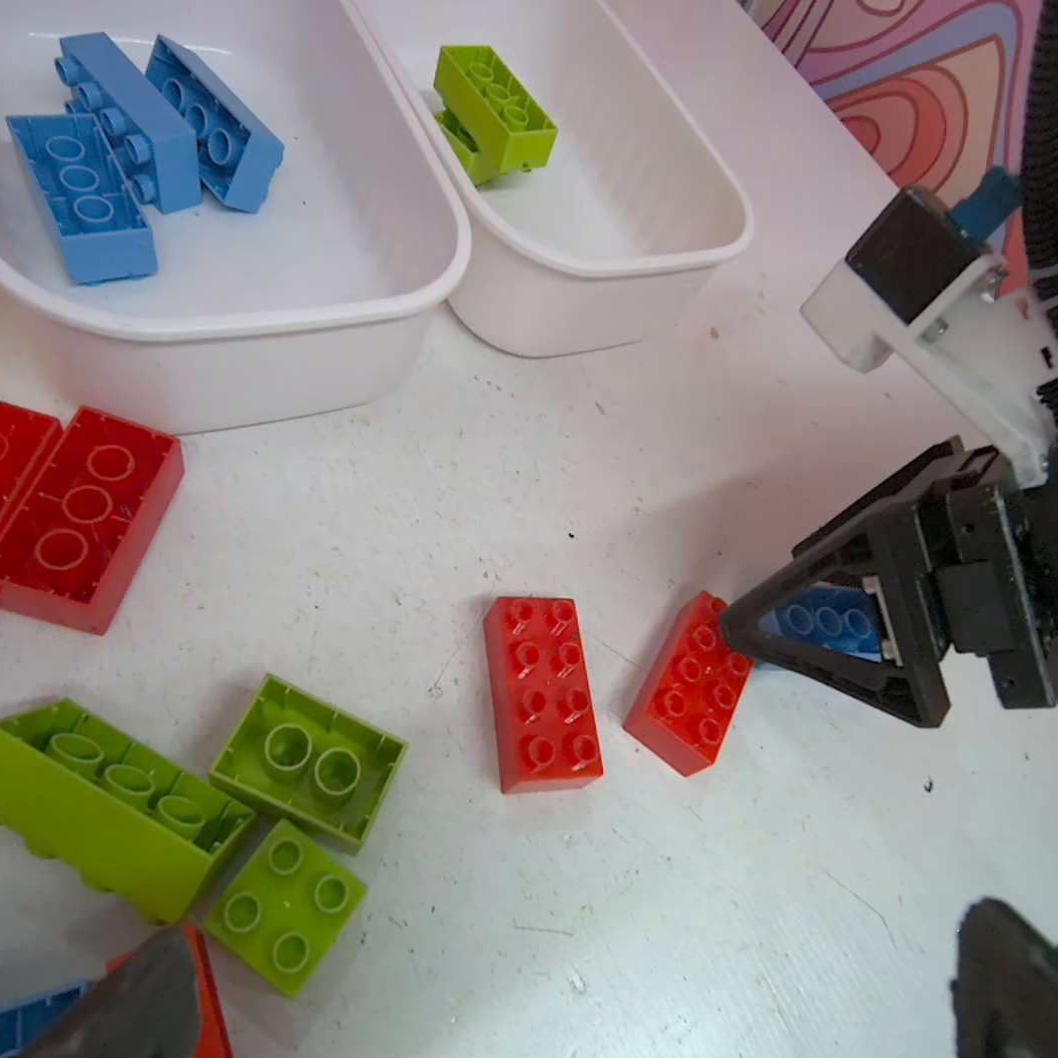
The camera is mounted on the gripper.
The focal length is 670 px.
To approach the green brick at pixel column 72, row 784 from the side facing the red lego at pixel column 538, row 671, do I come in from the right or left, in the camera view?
right
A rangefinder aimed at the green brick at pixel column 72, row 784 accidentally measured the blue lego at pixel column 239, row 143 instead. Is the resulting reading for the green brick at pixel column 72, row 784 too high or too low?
too high
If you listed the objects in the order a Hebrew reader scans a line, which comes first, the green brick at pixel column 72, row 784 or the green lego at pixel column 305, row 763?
the green lego
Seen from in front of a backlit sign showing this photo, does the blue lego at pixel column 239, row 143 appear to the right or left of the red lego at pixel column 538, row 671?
left
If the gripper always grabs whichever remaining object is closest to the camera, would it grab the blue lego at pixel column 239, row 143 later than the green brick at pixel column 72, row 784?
yes
